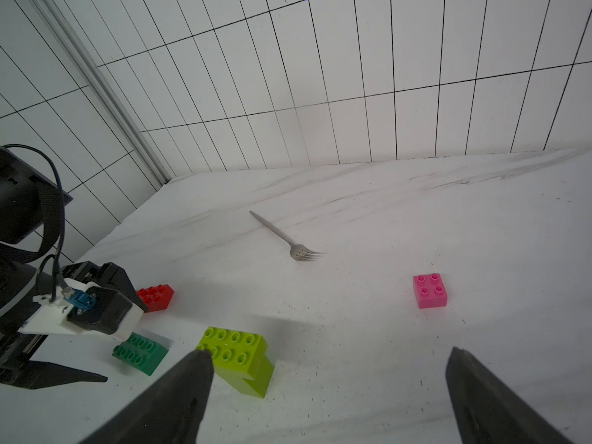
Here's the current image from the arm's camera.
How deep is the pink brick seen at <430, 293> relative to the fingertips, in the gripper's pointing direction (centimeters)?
16.3 centimeters
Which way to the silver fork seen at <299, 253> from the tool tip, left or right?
left
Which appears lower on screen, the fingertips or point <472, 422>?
point <472, 422>
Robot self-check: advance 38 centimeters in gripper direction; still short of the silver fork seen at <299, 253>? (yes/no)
no
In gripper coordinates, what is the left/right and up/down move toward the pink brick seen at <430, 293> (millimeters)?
right: 117 millimeters / down: 111 millimeters
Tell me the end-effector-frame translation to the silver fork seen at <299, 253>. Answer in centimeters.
left: 5.1 centimeters / down: 13.9 centimeters / forward: 28.3 centimeters
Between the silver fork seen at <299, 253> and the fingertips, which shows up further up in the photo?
the silver fork seen at <299, 253>
